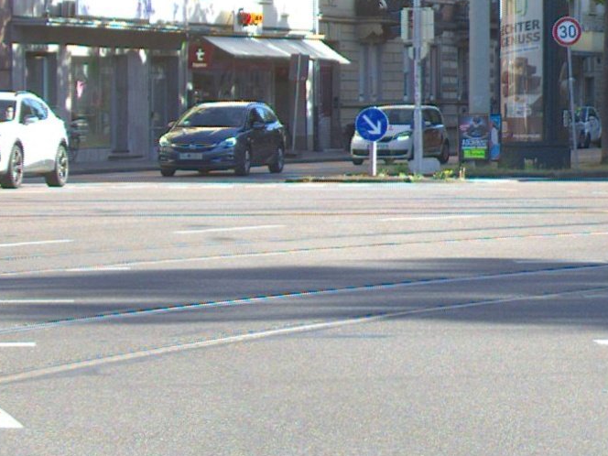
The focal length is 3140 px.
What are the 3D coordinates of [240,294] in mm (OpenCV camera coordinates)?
(-410, 426, 20378)

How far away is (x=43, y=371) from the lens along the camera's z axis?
15.3m

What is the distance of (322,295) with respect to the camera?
20.6 meters

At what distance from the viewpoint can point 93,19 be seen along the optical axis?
254 feet

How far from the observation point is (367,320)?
60.0ft

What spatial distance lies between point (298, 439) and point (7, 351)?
4.06m

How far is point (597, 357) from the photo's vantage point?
52.8 ft

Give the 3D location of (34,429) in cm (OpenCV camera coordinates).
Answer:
(-109, 81, 1281)

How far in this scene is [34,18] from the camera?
7664cm

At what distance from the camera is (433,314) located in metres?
18.7

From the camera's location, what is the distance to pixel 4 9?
75066mm

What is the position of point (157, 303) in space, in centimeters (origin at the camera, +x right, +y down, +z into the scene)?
(-91, 46, 1966)

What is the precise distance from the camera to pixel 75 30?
259 ft
